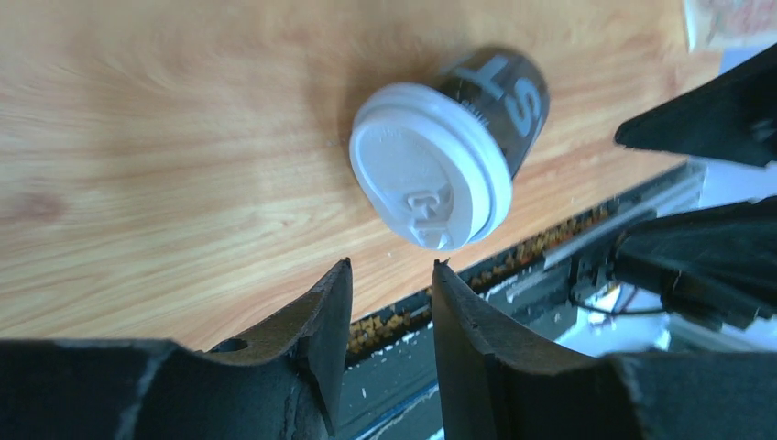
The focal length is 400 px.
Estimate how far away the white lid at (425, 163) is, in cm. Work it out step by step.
True size ≈ 8.3 cm
Endpoints: (374, 95), (482, 238)
Apparent size = sqrt((482 - 374)^2 + (238 - 95)^2) = 179 px
Distance = focal length * true size / apparent size = 400 * 8.3 / 179 = 18.5 cm
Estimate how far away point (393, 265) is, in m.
0.27
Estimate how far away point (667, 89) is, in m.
0.47
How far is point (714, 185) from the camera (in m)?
0.65
